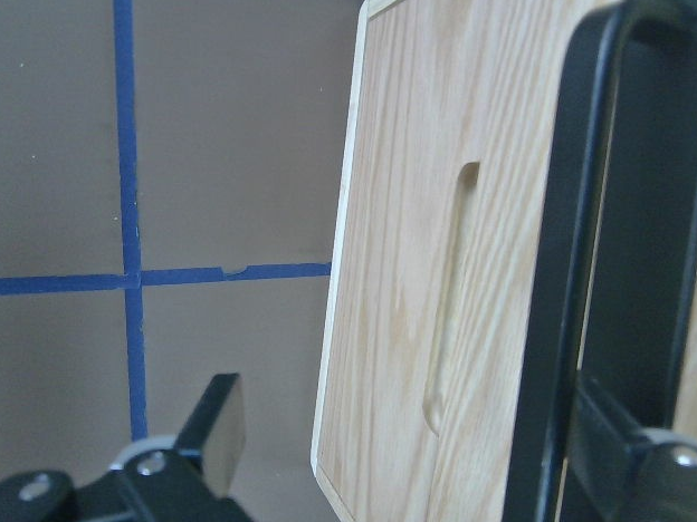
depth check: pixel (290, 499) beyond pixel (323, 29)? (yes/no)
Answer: yes
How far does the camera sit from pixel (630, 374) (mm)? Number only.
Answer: 140
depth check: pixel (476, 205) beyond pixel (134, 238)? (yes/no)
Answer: no
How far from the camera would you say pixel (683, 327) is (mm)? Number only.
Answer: 134
